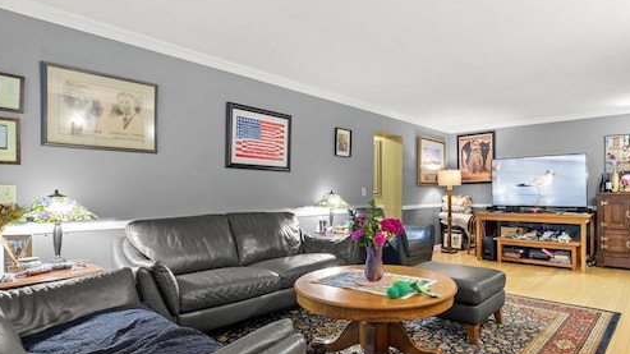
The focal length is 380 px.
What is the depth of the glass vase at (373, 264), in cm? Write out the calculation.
Endpoints: (374, 247), (374, 282)
Physical size ≈ 22.7 cm
Size in the image = 282 - 247 = 35 px
Depth = focal length · physical size / size in the image = 380 · 22.7 / 35 = 246.5 cm
